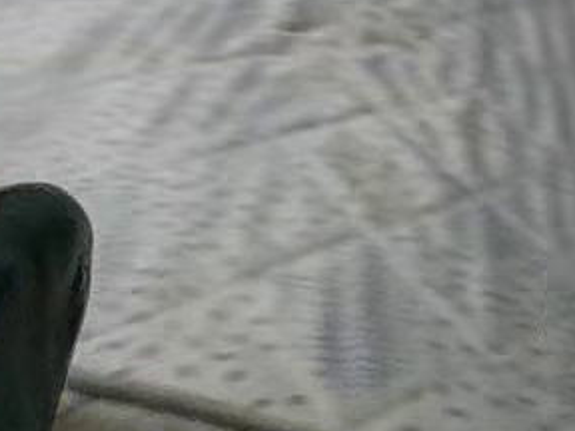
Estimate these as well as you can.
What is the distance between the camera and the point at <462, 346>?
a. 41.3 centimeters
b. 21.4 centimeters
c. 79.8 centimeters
a
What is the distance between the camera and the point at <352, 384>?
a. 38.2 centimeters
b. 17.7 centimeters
a
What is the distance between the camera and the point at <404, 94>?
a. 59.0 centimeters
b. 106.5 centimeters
a
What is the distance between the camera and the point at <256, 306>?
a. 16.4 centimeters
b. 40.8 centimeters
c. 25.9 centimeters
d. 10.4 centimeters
b
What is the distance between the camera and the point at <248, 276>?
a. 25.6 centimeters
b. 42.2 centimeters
b
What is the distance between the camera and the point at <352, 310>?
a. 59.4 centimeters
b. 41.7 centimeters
b
